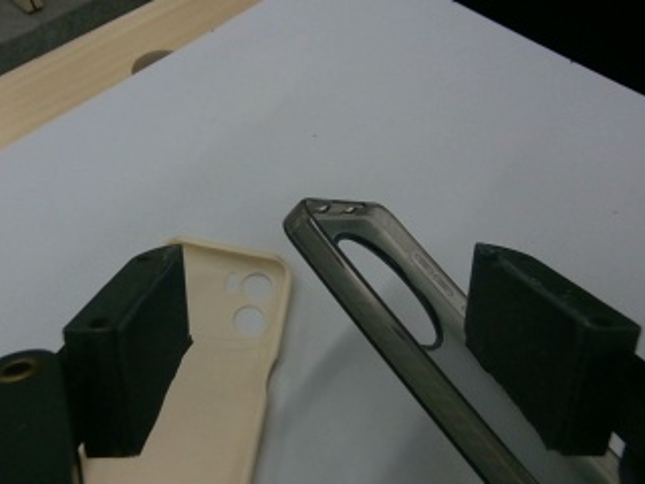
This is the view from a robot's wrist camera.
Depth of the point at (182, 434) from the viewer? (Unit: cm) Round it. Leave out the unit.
21
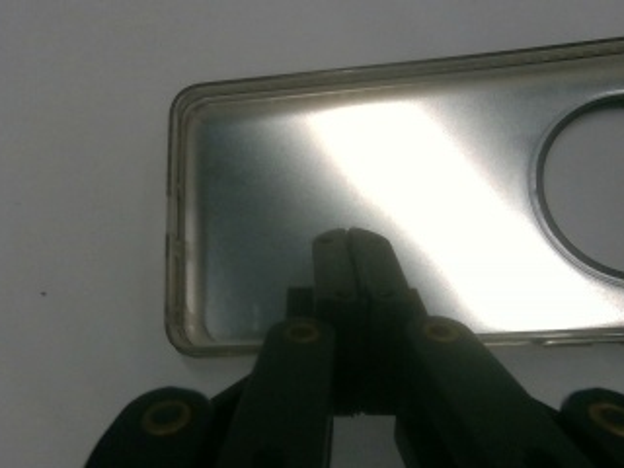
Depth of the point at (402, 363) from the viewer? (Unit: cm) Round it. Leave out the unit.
7
